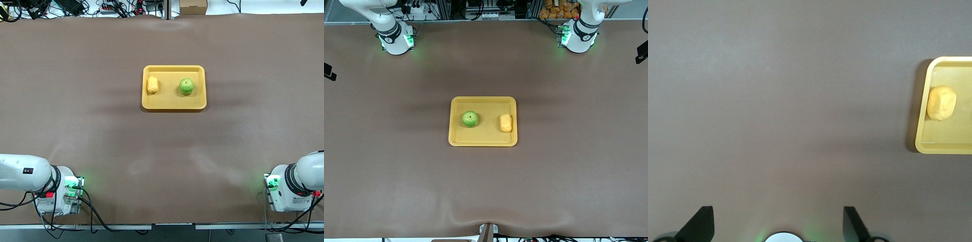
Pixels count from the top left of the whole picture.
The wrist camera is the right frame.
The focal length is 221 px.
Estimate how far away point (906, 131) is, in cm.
62.0
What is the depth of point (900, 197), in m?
0.668
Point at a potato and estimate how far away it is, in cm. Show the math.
Pixel: (942, 103)
Edges: (938, 120), (944, 86)
Size in pixels = √((944 - 938)² + (120 - 86)²) = 35 px
True size ≈ 9.1 cm
Depth = focal length · true size / size in pixels = 221 · 9.1 / 35 = 57.5 cm
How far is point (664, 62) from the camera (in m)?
0.595
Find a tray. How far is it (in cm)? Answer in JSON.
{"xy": [923, 149], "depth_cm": 61.5}
